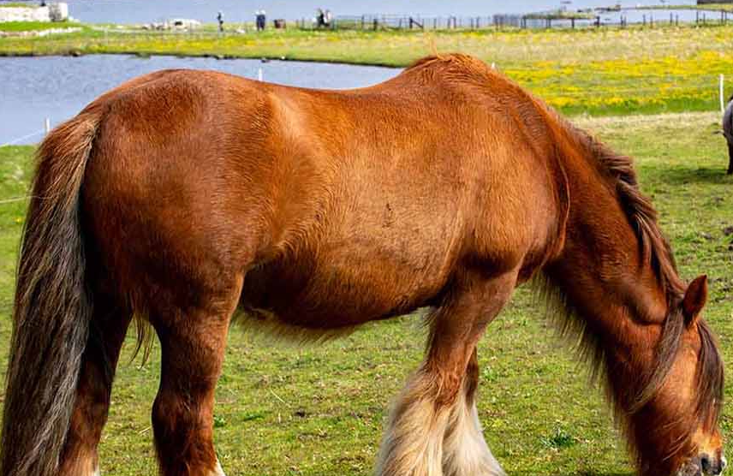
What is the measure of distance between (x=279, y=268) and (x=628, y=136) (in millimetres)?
19974

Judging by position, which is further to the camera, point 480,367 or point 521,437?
point 480,367

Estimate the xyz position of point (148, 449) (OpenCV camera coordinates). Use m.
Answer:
(-1.35, 1.32, 8.97)

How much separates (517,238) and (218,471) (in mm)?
1791

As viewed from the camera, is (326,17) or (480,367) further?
(326,17)

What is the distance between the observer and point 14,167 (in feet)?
79.9

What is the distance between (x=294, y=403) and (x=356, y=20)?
2792 inches

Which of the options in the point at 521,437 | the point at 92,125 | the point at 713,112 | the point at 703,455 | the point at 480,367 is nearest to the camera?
the point at 92,125

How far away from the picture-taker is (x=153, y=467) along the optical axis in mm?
8402

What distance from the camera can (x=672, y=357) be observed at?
7.20 metres

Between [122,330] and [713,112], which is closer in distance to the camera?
[122,330]

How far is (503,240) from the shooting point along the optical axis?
6.70 m

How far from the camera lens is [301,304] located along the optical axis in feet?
20.7

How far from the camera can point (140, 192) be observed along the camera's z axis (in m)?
5.74

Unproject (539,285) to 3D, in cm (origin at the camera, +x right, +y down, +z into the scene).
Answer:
(90, 25, 738)

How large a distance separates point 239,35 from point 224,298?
6015 centimetres

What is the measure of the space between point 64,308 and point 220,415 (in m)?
4.15

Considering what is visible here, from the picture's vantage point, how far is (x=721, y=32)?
56.2m

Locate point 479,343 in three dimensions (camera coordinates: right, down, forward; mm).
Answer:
(960, 896, 11951)

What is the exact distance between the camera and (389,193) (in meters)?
6.38

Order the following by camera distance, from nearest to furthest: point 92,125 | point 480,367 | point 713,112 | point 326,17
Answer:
1. point 92,125
2. point 480,367
3. point 713,112
4. point 326,17

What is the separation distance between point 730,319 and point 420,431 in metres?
5.81

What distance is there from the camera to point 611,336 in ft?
23.7
